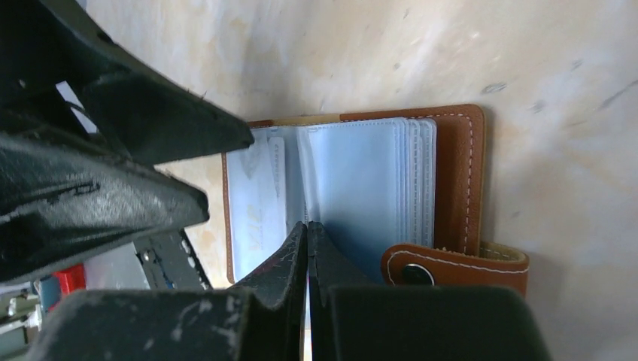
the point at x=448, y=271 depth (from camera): 3.5 in
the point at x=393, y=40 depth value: 4.6 in
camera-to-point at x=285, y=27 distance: 6.2 in
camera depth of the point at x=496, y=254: 3.8 in
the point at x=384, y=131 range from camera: 4.5 in
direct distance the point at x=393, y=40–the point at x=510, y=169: 2.3 in
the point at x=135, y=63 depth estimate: 5.8 in
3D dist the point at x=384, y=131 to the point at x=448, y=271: 2.0 in
